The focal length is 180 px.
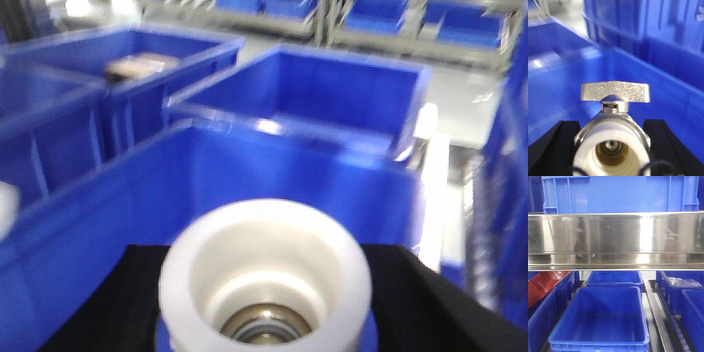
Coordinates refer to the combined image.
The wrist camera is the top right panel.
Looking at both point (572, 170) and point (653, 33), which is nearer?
point (572, 170)

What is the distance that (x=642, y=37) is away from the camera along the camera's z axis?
587 millimetres

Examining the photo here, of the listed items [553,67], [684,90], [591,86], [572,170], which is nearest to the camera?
[572,170]

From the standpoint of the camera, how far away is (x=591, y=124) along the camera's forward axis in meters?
0.10

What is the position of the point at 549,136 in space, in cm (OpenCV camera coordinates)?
(-3.3, 2.4, 9.1)

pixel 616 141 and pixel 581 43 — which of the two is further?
pixel 581 43

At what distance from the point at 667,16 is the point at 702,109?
1.329 feet

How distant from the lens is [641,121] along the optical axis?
1.588 feet

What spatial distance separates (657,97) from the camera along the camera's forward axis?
425 millimetres

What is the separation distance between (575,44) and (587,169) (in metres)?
0.69

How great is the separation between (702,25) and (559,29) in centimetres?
60.5

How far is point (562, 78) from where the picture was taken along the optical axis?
48.3cm

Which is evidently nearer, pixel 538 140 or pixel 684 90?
pixel 538 140

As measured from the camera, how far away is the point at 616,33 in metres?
0.67

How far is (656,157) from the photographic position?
8.4 cm

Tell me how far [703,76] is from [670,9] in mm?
286

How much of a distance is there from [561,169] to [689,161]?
0.05m

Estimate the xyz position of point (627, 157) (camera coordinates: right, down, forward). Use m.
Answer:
(0.007, 0.040, 0.108)

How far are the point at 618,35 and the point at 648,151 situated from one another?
0.62 metres

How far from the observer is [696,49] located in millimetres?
746

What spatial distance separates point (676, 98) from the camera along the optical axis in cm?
38.4

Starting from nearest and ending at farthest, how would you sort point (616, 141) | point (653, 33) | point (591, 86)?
1. point (616, 141)
2. point (591, 86)
3. point (653, 33)

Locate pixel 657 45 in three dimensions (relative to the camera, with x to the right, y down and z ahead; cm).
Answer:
(12.7, -12.8, 55.1)
